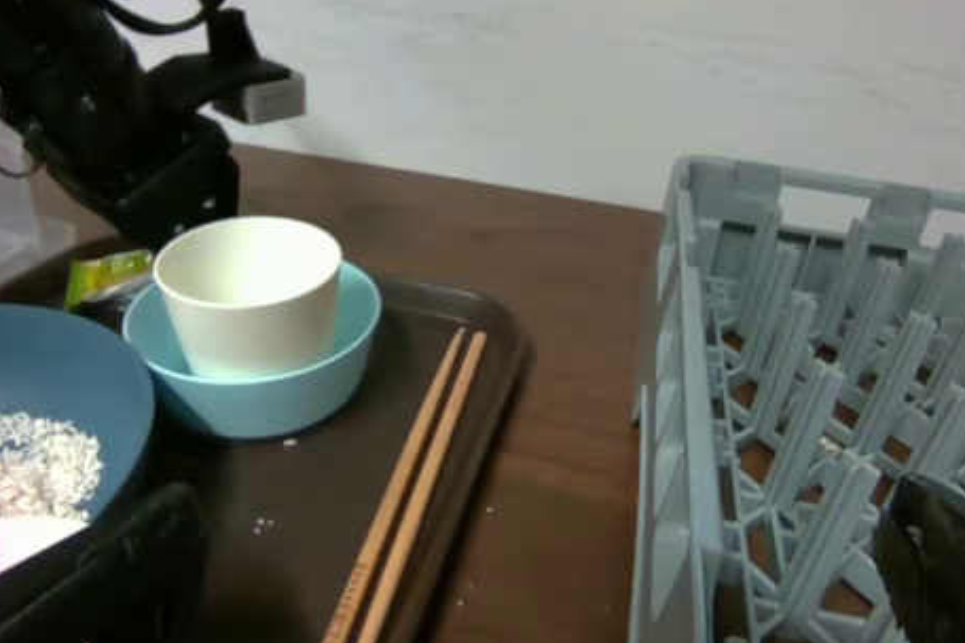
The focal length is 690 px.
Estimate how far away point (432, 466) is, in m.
0.31
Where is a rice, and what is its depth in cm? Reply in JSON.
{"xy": [3, 464], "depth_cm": 28.8}
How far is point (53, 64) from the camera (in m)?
0.29
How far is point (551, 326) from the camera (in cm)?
43.8
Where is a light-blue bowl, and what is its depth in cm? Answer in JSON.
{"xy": [267, 407], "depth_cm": 31.1}
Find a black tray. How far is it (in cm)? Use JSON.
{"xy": [310, 485], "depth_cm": 30.5}
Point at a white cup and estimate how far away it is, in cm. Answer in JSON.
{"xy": [248, 271], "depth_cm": 33.2}
